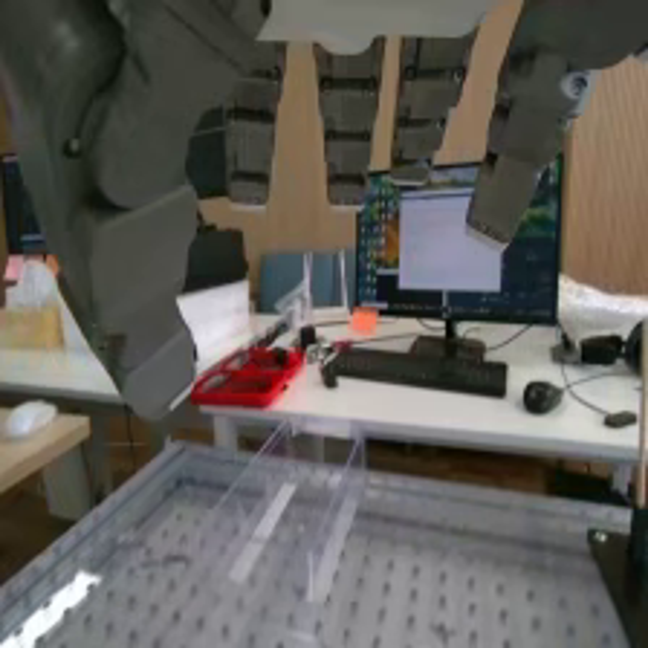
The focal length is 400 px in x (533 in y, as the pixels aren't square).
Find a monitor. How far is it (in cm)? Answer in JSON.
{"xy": [418, 256], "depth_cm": 113.3}
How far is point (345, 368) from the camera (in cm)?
102.5
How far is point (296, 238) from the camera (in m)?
3.050
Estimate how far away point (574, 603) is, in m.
0.337
